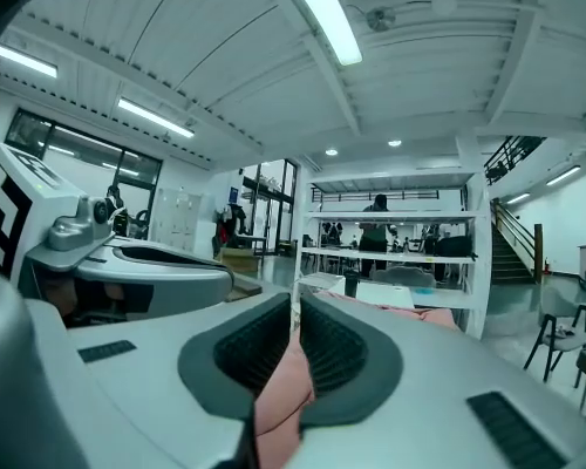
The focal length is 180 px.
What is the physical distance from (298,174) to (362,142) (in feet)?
10.317

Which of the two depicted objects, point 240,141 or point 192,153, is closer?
point 240,141

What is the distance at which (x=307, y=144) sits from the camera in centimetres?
281.5

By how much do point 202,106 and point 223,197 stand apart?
271.7 centimetres

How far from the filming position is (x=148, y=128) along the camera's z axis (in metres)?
2.586

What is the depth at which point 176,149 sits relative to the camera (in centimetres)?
339.1

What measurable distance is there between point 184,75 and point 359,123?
2.492 metres

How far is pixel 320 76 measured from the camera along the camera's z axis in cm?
148.9

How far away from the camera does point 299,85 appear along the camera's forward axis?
5.393ft

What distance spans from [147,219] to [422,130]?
17.703 ft

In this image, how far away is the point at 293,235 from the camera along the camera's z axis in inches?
224.77

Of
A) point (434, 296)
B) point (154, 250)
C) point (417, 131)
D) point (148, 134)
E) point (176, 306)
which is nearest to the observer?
point (176, 306)

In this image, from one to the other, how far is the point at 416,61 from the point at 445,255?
1.942 m

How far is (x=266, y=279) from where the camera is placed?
3.517m

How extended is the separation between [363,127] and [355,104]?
0.473m

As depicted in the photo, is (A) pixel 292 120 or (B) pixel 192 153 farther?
(B) pixel 192 153

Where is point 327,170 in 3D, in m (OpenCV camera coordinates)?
(0.921, -1.680, 4.443)

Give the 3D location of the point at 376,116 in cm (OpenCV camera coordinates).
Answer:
(120.7, -164.6, 203.6)

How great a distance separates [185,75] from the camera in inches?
56.83

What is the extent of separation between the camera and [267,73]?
1.488 meters

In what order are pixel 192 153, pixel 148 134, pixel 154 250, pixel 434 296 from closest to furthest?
pixel 154 250 < pixel 434 296 < pixel 148 134 < pixel 192 153

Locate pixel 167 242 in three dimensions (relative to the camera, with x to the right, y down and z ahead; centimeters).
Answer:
(-260.5, 23.0, 329.6)
